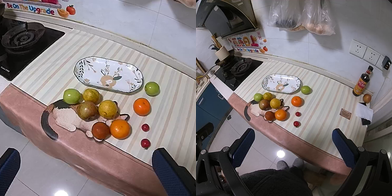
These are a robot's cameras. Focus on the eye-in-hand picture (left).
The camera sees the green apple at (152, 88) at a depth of 56.4 cm.
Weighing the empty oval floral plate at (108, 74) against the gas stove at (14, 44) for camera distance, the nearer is the empty oval floral plate.
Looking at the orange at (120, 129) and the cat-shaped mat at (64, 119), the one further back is the cat-shaped mat.
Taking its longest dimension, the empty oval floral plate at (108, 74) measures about 28.5 cm.
